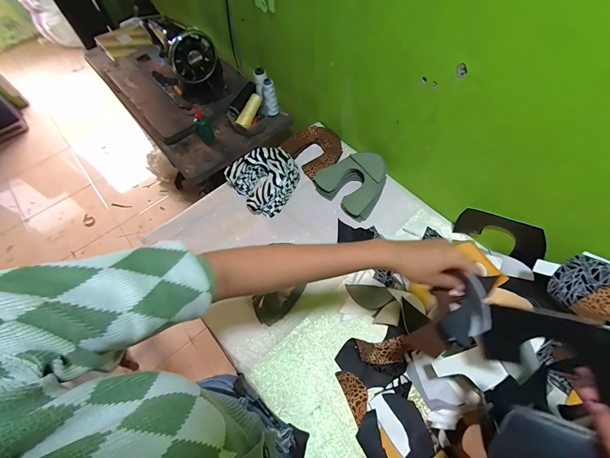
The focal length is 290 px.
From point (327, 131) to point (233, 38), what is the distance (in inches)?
18.06

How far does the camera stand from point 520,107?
51.0cm

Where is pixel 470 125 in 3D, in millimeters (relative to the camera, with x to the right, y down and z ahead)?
(320, -200, 568)

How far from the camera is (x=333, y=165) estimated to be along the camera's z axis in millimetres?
819

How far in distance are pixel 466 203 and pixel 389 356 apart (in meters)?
0.37

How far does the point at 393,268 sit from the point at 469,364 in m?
0.28

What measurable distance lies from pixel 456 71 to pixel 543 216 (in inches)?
12.76

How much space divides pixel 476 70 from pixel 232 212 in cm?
59.6

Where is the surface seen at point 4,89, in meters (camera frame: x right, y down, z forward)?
(-1.949, -0.905, 1.905)

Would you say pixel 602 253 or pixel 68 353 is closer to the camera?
pixel 68 353

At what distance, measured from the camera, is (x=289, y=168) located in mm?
768

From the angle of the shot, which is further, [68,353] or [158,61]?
[158,61]

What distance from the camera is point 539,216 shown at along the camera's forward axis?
22.53 inches

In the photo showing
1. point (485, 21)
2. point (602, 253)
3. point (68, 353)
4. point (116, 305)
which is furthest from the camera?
point (602, 253)

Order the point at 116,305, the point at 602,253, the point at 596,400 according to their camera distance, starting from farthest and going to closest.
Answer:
the point at 602,253 → the point at 596,400 → the point at 116,305

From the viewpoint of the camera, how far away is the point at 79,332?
0.20 metres

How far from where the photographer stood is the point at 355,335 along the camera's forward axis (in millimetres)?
621

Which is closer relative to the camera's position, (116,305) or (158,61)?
(116,305)

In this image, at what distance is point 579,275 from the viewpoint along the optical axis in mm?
496

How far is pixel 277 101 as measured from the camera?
95.9cm

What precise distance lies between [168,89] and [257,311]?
0.83 m

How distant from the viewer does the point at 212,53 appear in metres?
0.84

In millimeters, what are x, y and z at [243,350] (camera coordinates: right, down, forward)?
(-128, 253, 614)
